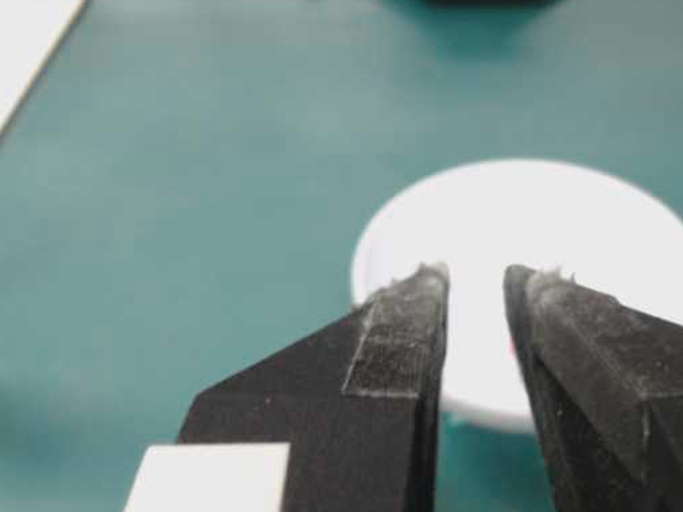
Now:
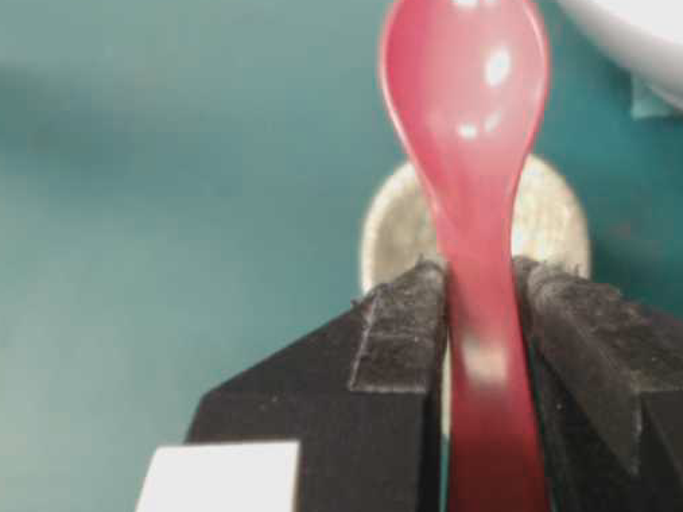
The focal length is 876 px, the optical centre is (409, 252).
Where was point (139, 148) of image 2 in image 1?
[65, 440]
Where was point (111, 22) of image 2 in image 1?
[51, 333]
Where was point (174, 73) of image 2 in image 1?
[98, 376]
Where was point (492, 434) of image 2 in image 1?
out of view
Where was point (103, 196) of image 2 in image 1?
[34, 480]
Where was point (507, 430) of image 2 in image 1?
out of view
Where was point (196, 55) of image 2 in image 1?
[116, 361]
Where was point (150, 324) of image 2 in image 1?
out of view
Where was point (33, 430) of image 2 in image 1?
out of view
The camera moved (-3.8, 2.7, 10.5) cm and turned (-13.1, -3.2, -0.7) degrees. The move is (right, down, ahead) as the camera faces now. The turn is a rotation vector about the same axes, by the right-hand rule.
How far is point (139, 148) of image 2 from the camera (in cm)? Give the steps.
Match in image 1: (65, 440)
Lens distortion: small
Without the rotation = (65, 440) rotated by (13.1, 3.2, 0.7) degrees = (126, 231)
Parallax in y = 231 - 148 = 83 px
Pixels from centre = 231 - 252 = -21 px
Depth = (focal length · move down - pixels from centre · move ahead) / parallax = (876 · 2.7 - (-21) · 10.5) / 83 = (2365.2 - (-220.5)) / 83 = 2585.7 / 83 = 31.2 cm
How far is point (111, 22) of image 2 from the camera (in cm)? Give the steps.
Match in image 1: (51, 333)
Lens distortion: small
Without the rotation = (51, 333) rotated by (13.1, 3.2, 0.7) degrees = (105, 128)
Parallax in y = 128 - 22 = 106 px
Pixels from centre = 128 - 252 = -124 px
Depth = (focal length · move down - pixels from centre · move ahead) / parallax = (876 · 2.7 - (-124) · 10.5) / 106 = (2365.2 - (-1302)) / 106 = 3667.2 / 106 = 34.6 cm
